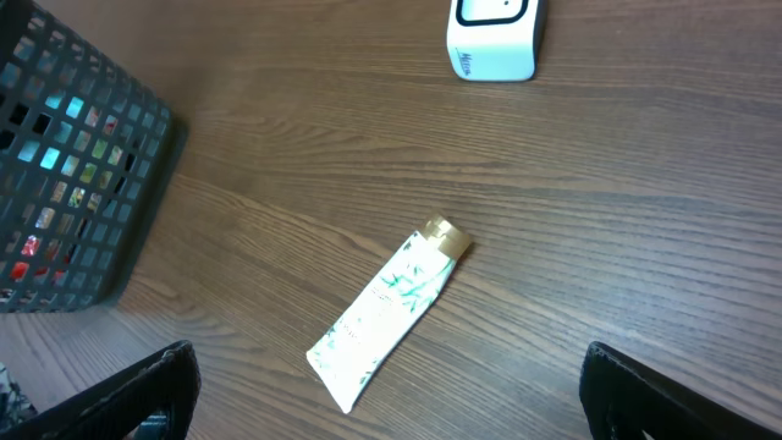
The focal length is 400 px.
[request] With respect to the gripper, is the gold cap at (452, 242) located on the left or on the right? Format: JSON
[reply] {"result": "right"}
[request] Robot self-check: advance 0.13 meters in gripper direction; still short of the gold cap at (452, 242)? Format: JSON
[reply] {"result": true}
